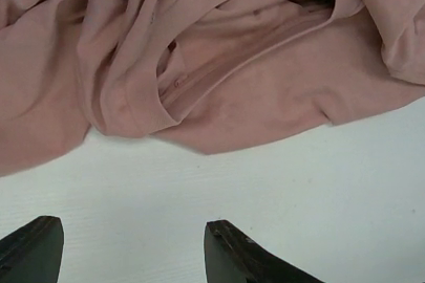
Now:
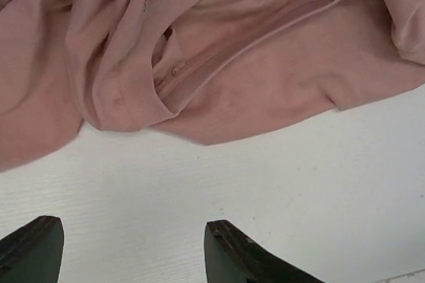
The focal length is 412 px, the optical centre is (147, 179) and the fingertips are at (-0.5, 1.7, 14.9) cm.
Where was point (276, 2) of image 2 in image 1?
[273, 21]
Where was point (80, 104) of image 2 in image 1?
[87, 109]
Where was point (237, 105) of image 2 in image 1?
[236, 117]
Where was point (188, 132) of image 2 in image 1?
[189, 141]
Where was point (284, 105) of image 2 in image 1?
[281, 118]
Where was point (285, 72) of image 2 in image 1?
[282, 87]
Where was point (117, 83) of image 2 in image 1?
[123, 91]
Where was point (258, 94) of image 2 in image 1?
[256, 107]
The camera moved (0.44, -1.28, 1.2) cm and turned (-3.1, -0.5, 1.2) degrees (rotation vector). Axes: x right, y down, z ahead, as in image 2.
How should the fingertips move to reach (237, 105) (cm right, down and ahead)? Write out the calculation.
Same point in image 1: (236, 117)
Lens distortion: small
With the camera's turn undone = (236, 117) rotated by (3.1, 0.5, -1.2) degrees = (239, 92)
Disparity in y = 92 - 105 = -13 px
Pixels from centre = 92 - 179 = -87 px
Depth = (focal length * move down - pixels from centre * move ahead) / disparity = (412 * (-1.28) - (-87) * 1.2) / (-13) = (-527.36 - (-104.4)) / (-13) = -422.96 / (-13) = 32.5 cm
Right of the camera = (x - centre x) * depth / focal length = (237 - 147) * 32.5 / 412 = 7.1 cm
Down from the camera = (y - centre y) * depth / focal length = (105 - 179) * 32.5 / 412 = -5.8 cm
From the fingertips = (right, down, depth) - fingertips = (7.1, -5.8, 32.5) - (-0.5, 1.7, 14.9) = (7.6, -7.5, 17.6) cm
Between the fingers? no
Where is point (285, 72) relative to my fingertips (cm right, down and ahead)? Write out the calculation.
Same point in image 1: (282, 87)
Lens distortion: small
With the camera's turn undone = (282, 87) rotated by (3.1, 0.5, -1.2) degrees = (286, 60)
Disparity in y = 60 - 72 = -12 px
Pixels from centre = 60 - 179 = -119 px
Depth = (focal length * move down - pixels from centre * move ahead) / disparity = (412 * (-1.28) - (-119) * 1.2) / (-12) = (-527.36 - (-142.8)) / (-12) = -384.56 / (-12) = 32.0 cm
Right of the camera ≈ 10.9 cm
Down from the camera ≈ -8.3 cm
From the fingertips = (right, down, depth) - fingertips = (10.9, -8.3, 32.0) - (-0.5, 1.7, 14.9) = (11.4, -10.0, 17.1) cm
Between the fingers? no
